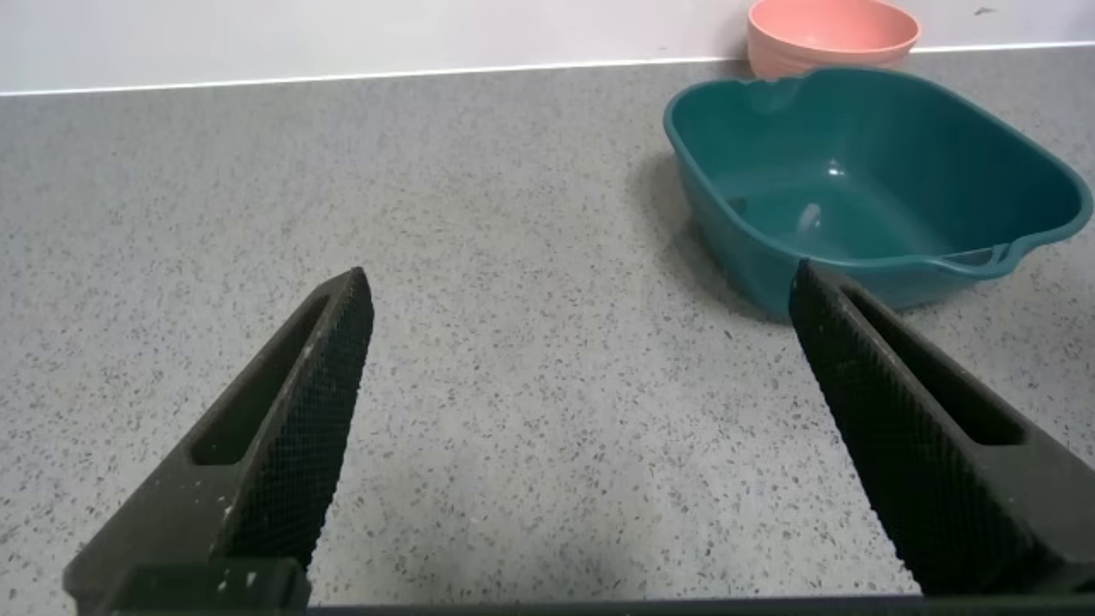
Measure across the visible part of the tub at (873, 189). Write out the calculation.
Real size ~ 21.2 cm
Edge pixels: (692, 207), (1068, 167)
Apparent size = sqrt((1068 - 692)**2 + (207 - 167)**2) = 378 px
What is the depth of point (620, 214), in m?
0.419
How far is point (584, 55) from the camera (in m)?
0.595
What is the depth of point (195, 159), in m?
0.483
